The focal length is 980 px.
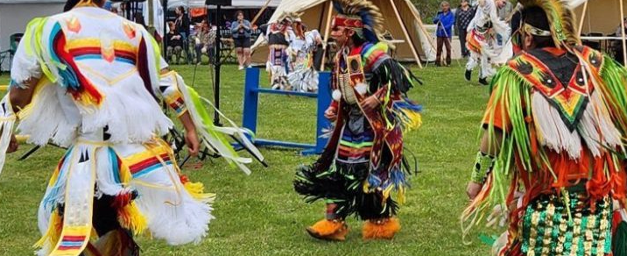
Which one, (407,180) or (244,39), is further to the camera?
(244,39)

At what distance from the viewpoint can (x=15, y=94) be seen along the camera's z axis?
4.42m

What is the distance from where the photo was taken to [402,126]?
6.45 m

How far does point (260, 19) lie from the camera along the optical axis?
103 ft

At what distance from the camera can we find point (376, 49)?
6.40m

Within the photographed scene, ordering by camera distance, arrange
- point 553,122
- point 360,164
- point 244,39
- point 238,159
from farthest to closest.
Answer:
point 244,39 → point 360,164 → point 238,159 → point 553,122

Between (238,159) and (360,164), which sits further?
(360,164)

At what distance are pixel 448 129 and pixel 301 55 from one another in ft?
20.3

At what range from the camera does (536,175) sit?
3.94 m

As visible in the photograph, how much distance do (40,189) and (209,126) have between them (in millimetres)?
3953

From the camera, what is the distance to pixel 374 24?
6.43m

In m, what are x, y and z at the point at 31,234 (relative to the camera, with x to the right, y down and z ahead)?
(-1.97, 0.74, 6.83)

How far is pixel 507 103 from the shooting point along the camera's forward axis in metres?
3.88

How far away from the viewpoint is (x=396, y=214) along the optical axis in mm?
6986

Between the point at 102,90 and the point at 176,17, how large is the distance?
25.4 meters

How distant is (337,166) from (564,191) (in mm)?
2752

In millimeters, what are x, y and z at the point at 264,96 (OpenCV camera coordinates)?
(-804, -514, 16176)

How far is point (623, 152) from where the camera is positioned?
13.2 feet

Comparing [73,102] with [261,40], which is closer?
[73,102]

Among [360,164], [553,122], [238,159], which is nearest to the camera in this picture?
[553,122]

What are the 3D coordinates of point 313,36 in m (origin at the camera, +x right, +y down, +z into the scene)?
(-0.01, -1.68, 17.90)

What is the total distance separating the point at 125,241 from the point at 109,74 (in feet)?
2.78

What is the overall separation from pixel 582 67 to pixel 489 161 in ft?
1.75
